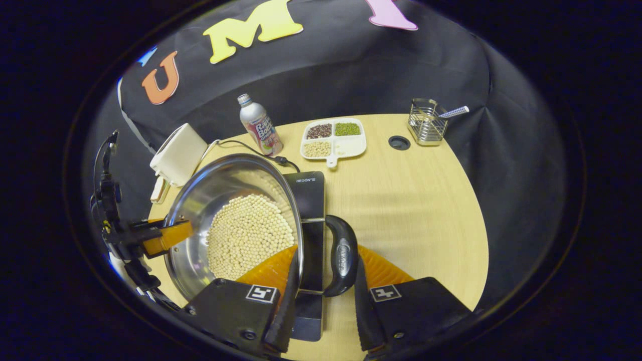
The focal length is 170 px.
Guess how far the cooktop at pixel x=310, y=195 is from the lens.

~24.8 centimeters.

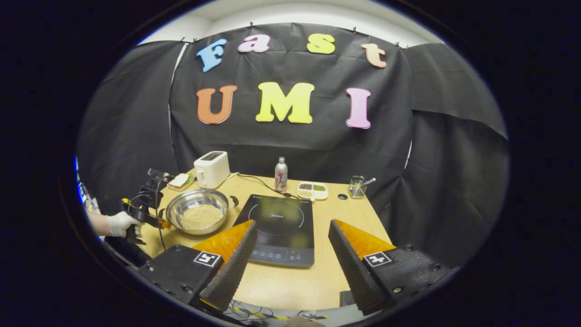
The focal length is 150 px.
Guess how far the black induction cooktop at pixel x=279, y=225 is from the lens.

~45.0 centimeters.

